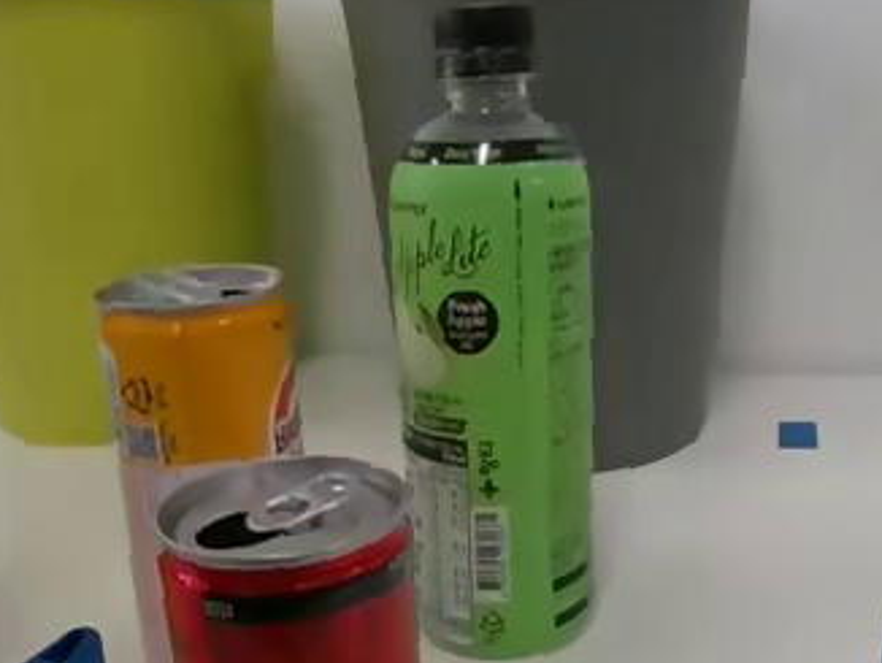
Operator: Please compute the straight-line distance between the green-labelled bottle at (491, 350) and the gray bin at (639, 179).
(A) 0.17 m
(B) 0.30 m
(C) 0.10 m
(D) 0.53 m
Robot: A
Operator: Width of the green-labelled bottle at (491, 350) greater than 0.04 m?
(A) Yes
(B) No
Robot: A
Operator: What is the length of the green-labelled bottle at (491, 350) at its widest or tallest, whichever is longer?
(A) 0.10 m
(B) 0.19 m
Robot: B
